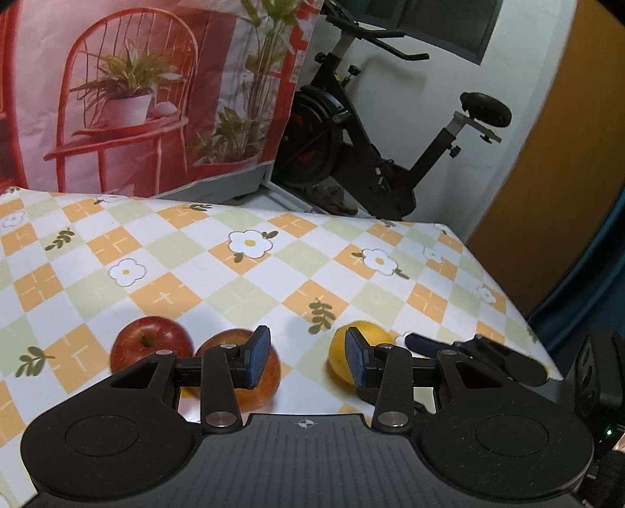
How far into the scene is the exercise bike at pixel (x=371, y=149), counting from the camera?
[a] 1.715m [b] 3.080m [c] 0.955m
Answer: c
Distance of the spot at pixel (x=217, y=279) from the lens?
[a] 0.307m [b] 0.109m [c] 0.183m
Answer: a
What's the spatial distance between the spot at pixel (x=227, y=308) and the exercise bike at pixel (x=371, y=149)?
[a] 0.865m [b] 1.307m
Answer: a
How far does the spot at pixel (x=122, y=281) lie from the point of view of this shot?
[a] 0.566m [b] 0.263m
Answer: b
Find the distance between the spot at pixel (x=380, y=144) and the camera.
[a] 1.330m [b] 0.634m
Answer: a
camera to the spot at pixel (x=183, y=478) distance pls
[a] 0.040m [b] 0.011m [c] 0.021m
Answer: a
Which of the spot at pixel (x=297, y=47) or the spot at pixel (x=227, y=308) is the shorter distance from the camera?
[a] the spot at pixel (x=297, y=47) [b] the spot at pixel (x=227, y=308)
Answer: b
